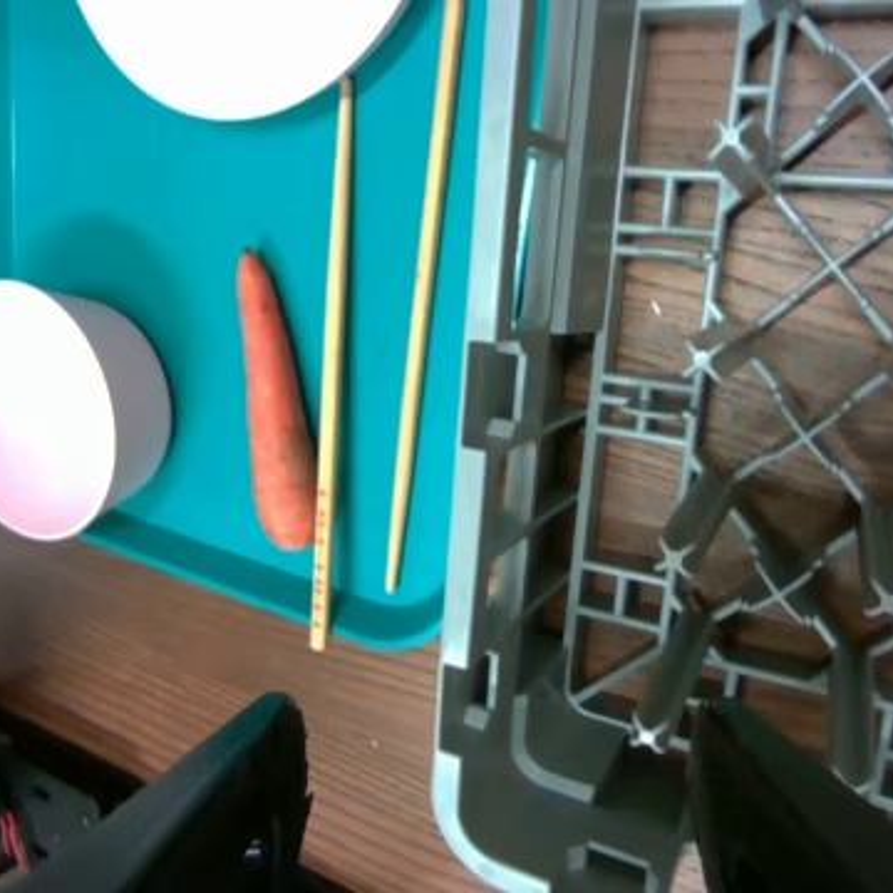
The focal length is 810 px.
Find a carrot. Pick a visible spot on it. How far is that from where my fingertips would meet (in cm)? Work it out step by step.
Where the fingertips would meet: pixel (494, 738), depth ≈ 9.5 cm
Carrot: pixel (281, 435), depth ≈ 34.1 cm
Ahead = object depth − fingertip depth = 34.1 − 9.5 = 24.6 cm
Right of the fingertips ≈ -9.1 cm
Down from the fingertips ≈ -3.8 cm
Straight-line distance = √(ahead² + right² + down²) = √(24.6² + (-9.1)² + (-3.8)²) = 26.5 cm
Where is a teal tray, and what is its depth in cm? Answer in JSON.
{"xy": [125, 194], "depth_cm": 37.8}
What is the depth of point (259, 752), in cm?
8.0
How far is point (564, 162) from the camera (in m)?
0.232
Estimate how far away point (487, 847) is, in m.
0.244
